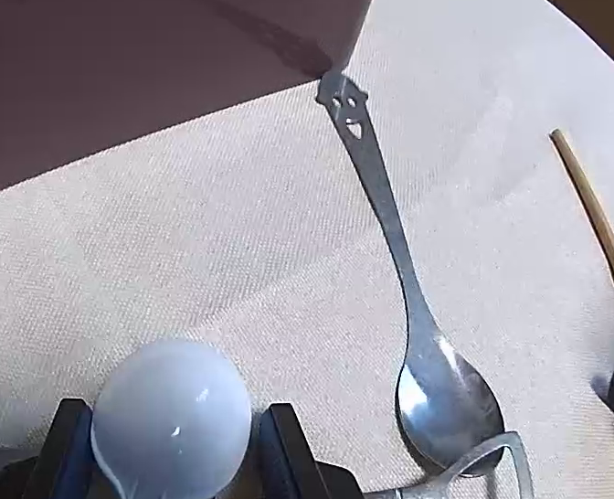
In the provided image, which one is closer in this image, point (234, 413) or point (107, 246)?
point (234, 413)

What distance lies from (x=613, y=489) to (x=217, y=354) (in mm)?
124

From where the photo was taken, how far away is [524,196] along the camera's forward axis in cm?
18.9

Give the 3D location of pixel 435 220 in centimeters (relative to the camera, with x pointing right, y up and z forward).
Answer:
(4.0, 0.9, 17.2)

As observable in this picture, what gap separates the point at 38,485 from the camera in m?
0.078

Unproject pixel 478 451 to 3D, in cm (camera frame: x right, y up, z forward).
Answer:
(4.7, -5.1, 13.6)

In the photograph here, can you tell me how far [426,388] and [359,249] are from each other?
0.043 m

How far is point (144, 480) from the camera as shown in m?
0.101

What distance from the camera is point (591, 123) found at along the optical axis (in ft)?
0.744

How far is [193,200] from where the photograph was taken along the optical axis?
0.155 m

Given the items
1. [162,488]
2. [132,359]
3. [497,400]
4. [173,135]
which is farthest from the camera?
[173,135]

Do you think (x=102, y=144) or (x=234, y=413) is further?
(x=102, y=144)

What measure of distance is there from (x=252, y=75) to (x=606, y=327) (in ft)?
0.465

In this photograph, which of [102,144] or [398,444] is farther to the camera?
[102,144]

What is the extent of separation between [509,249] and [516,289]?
0.56 inches

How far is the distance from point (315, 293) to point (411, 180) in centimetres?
5.5

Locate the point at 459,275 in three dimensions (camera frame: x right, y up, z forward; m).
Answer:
(0.046, -0.007, 0.164)

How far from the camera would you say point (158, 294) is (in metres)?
0.138

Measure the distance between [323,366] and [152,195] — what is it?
0.067m

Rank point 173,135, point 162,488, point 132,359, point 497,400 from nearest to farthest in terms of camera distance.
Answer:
point 162,488 → point 132,359 → point 497,400 → point 173,135

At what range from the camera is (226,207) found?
0.157 meters

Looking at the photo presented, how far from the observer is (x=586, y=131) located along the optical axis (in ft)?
0.729

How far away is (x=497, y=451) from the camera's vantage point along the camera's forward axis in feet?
0.451
